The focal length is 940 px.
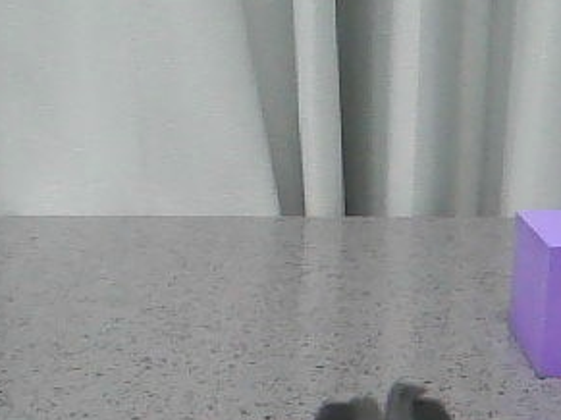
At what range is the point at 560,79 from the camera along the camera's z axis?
0.636 metres

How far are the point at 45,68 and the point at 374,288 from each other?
28.5 centimetres

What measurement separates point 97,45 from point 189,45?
2.40 inches

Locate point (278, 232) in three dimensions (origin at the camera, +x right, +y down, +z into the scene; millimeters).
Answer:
(-1, 15, 626)

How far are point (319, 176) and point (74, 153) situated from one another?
0.168 metres

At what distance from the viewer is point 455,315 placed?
0.473m

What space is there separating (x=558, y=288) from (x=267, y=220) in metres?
0.295

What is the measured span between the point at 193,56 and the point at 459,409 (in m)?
0.352

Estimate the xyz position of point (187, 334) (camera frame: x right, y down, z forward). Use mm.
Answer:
(-44, 59, 456)

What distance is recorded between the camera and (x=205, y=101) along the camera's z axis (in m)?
0.652

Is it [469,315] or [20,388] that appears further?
[469,315]

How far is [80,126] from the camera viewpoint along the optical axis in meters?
0.664

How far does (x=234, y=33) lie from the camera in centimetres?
64.0

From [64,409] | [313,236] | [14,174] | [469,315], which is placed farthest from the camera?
[14,174]

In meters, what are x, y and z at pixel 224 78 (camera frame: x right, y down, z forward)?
(-0.037, -0.089, 0.647)

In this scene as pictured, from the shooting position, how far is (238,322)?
0.468 meters

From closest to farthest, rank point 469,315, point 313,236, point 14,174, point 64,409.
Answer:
point 64,409
point 469,315
point 313,236
point 14,174

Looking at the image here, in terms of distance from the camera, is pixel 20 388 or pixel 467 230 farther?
pixel 467 230

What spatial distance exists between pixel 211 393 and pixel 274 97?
316 millimetres

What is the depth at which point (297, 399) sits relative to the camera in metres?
0.384

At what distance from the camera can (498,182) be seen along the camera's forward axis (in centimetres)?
67.7

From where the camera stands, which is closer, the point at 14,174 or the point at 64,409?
the point at 64,409

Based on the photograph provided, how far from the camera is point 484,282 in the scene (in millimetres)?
522
